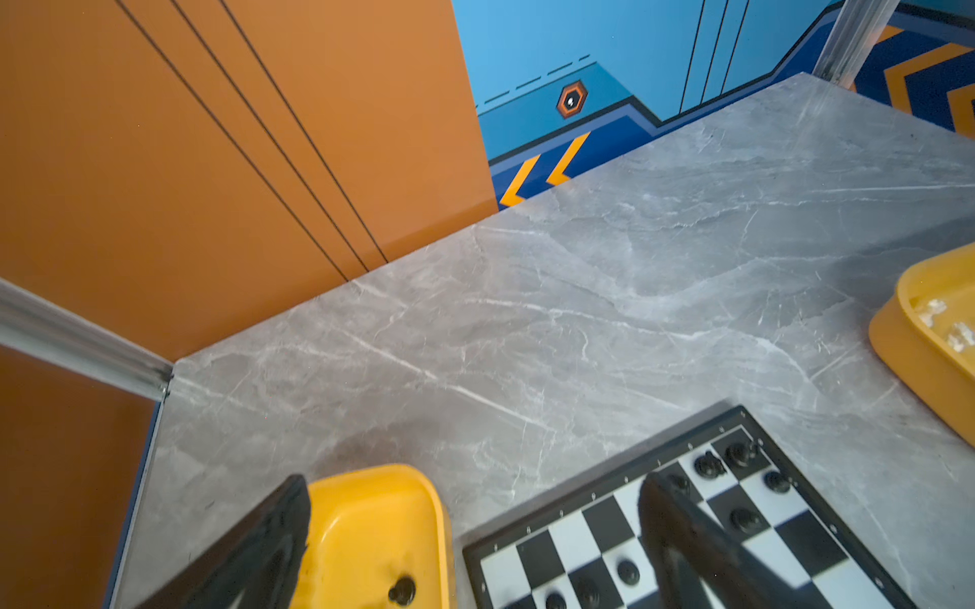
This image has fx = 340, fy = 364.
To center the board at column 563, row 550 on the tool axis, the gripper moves 7.6 centimetres right and 21.5 centimetres down.
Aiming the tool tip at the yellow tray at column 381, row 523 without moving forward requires 9.1 centimetres left and 25.2 centimetres down.
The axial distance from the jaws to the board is 10.4 centimetres.
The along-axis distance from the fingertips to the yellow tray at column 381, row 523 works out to 15.0 centimetres.
